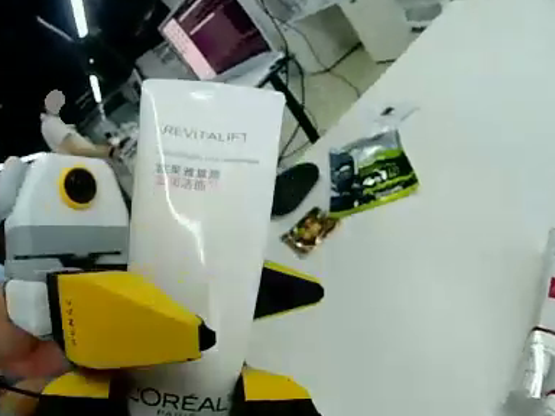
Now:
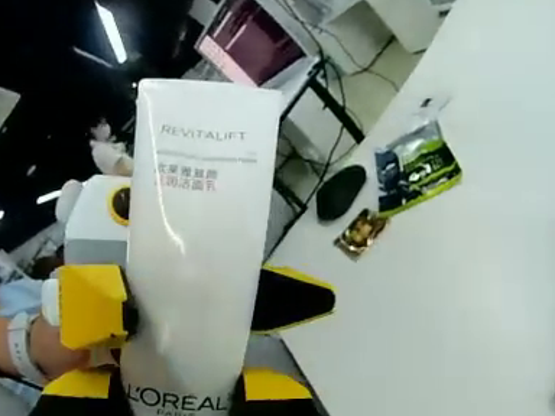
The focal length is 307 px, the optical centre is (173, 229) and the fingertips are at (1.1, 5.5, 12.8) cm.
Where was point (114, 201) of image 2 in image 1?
[66, 183]
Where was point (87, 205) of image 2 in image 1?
[38, 187]
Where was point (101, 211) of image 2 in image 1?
[54, 194]
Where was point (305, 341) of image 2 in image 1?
[259, 337]
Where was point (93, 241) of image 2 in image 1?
[47, 227]
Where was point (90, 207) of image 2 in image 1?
[41, 188]
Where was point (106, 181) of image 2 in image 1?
[56, 160]
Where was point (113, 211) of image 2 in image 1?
[65, 194]
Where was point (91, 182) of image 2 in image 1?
[40, 161]
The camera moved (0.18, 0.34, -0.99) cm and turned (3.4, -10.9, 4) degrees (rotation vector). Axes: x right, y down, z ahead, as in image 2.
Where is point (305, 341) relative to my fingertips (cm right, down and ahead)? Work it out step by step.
In image 1: (259, 337)
Lens distortion: too large to triangulate
Depth ≈ 26.9 cm
Right of the camera ≈ 13.1 cm
Down from the camera ≈ 11.1 cm
Offset = (right, down, depth) - fingertips = (13.1, 11.1, 26.9) - (1.1, 5.5, 12.8) = (12.0, 5.6, 14.1) cm
Would closing now pinch that exact spot? no
